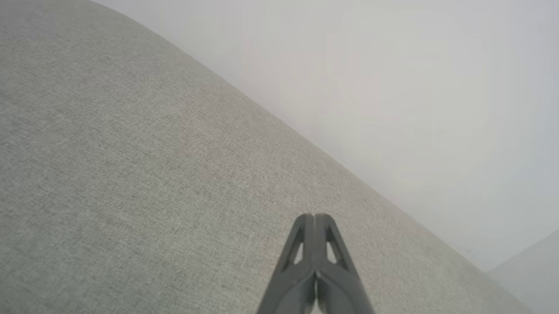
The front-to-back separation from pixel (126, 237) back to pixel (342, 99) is 42.8 cm.
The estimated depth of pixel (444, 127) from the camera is 60.6 cm.
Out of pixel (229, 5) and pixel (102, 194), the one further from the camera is pixel (229, 5).
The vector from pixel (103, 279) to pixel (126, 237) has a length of 2.7 cm.
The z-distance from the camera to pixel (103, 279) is 17.1 cm.
